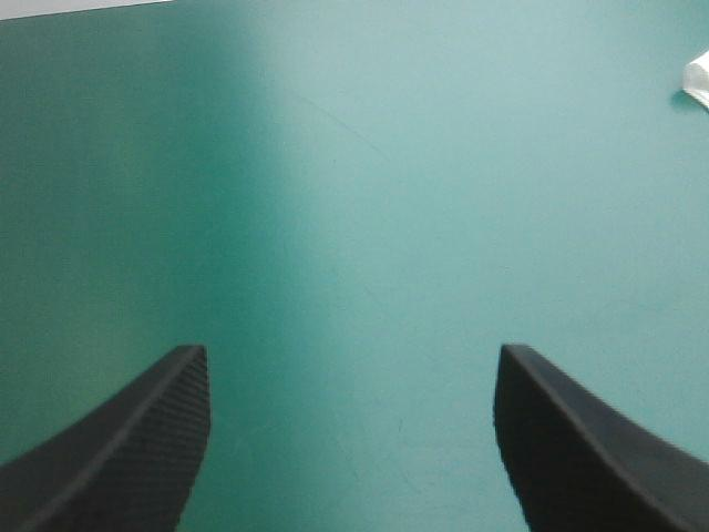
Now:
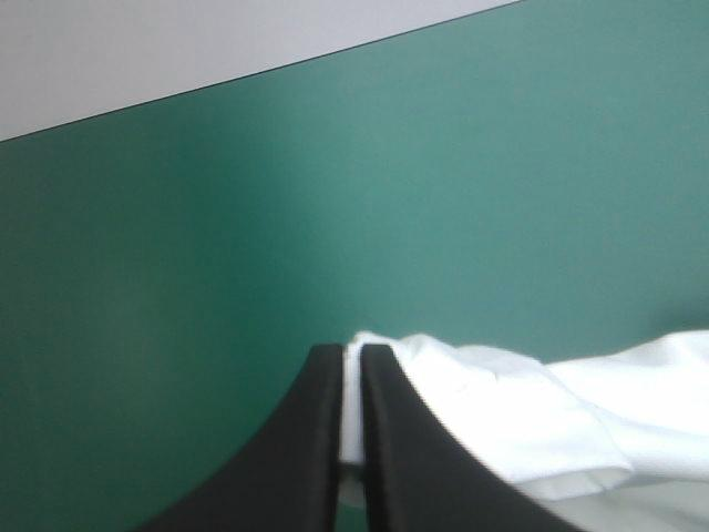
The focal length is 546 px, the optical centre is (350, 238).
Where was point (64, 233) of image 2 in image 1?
[105, 60]
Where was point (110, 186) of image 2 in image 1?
[145, 39]
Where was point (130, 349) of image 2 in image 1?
[147, 122]
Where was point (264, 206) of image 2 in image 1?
[263, 57]
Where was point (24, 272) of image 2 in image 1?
[70, 78]
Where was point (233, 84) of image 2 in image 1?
out of view
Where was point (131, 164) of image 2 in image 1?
[164, 28]
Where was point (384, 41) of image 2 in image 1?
out of view
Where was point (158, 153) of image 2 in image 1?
[187, 24]
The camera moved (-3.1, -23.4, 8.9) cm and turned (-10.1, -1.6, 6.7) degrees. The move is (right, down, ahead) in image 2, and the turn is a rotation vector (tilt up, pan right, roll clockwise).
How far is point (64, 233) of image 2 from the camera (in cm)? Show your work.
Same point in image 1: (105, 60)
Lens distortion: small
Without the rotation = (105, 60) rotated by (10.1, 1.6, -6.7) degrees = (80, -19)
Shift in y = -19 - 233 = -252 px
Pixels from centre = -19 - 238 = -257 px
Depth = (focal length × move down - pixels from centre × move ahead) / shift = (546 × (-23.4) - (-257) × 8.9) / (-252) = (-12776.4 - (-2287.3)) / (-252) = -10489.1 / (-252) = 41.6 cm
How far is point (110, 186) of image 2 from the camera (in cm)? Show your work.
Same point in image 1: (145, 39)
Lens distortion: small
Without the rotation = (145, 39) rotated by (10.1, 1.6, -6.7) degrees = (117, -48)
Shift in y = -48 - 186 = -234 px
Pixels from centre = -48 - 238 = -286 px
Depth = (focal length × move down - pixels from centre × move ahead) / shift = (546 × (-23.4) - (-286) × 8.9) / (-234) = (-12776.4 - (-2545.4)) / (-234) = -10231 / (-234) = 43.7 cm
